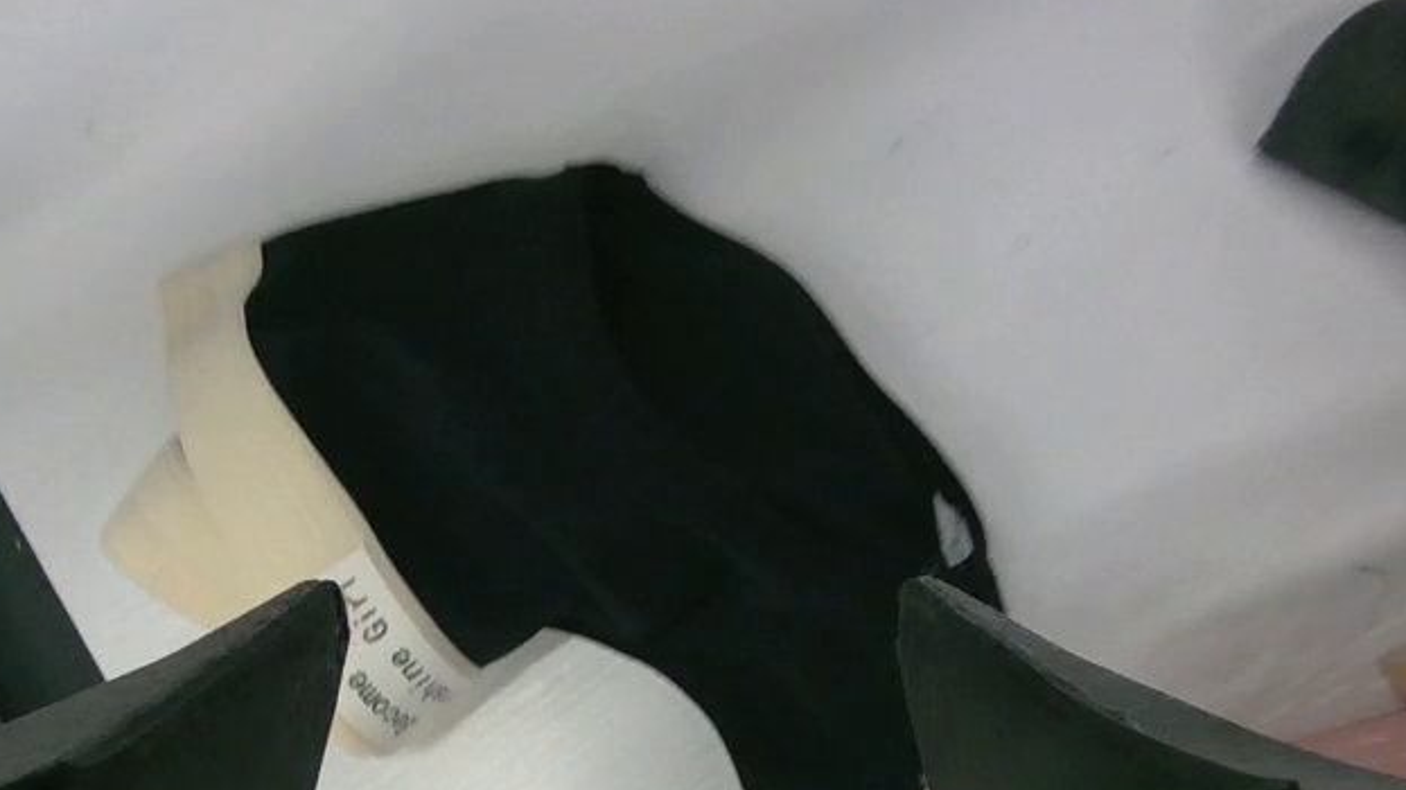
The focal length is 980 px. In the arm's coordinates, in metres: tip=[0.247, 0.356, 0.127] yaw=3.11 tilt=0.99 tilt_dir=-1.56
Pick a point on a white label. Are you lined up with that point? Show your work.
White label: pixel (409, 682)
Where the gripper would land if lowered straight down: (642, 594)
Gap right in the image ≈ -0.056 m
Gap up in the image ≈ -0.021 m
Image right, in the arm's axes = (cos(yaw), sin(yaw)) = (cos(3.11), sin(3.11)) = (-1.000, 0.032)
Image up, in the arm's axes = (-sin(yaw), cos(yaw)) = (-0.032, -1.000)
Move = gap right · image right + gap up · image up = -0.056 · (-1.000, 0.032) + (-0.021) · (-0.032, -1.000) = (0.057, 0.019) m
Goal = tip + move = (0.247, 0.356) + (0.057, 0.019) = (0.304, 0.375) m
Distance to move = √(0.057² + 0.019²) = 0.060 m
Lined up (within 0.02 m)? 0.060 ≥ 0.02, so no
